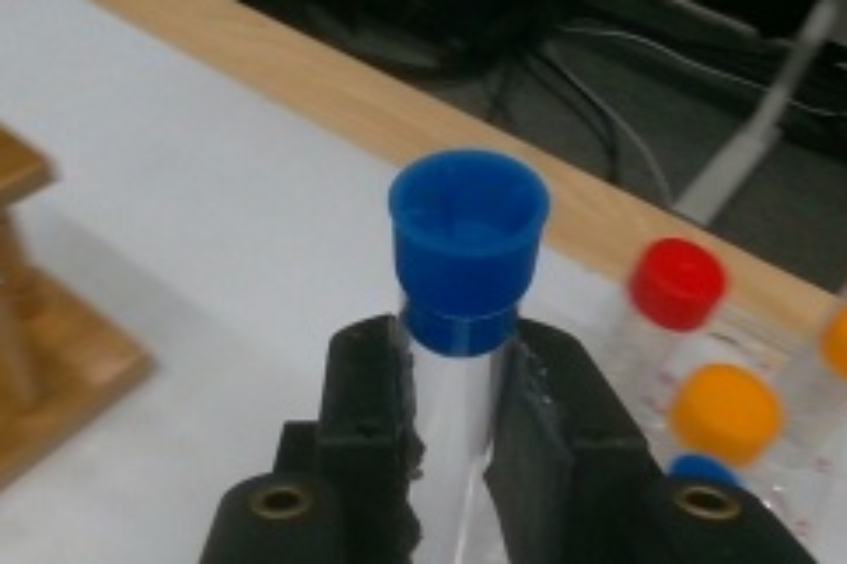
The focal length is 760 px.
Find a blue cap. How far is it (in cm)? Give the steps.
Location: (470, 197)
Opposite edges: (469, 152), (469, 355)
Size in pixels = 355 - 152 = 203 px
Real size ≈ 2.0 cm
Distance = focal length * real size / size in pixels = 760 * 2.0 / 203 = 7.5 cm
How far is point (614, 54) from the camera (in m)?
1.796
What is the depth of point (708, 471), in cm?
15.2
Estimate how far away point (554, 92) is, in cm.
165.5
